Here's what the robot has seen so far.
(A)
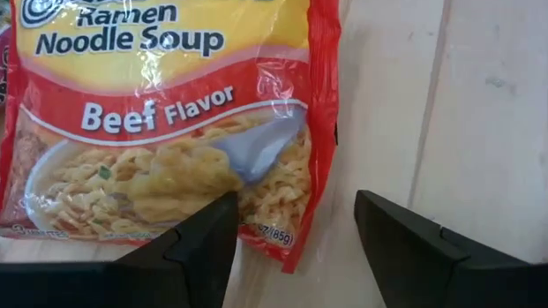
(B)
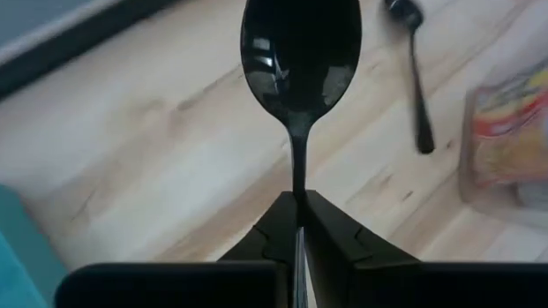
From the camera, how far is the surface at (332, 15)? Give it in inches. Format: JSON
{"estimate_in": 3.7}
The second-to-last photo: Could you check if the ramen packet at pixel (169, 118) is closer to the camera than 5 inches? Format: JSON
{"estimate": true}
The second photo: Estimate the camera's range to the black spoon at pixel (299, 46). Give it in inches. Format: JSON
{"estimate_in": 3.8}
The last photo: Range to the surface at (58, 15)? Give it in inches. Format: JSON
{"estimate_in": 10.8}
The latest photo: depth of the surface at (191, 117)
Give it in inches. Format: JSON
{"estimate_in": 10.8}
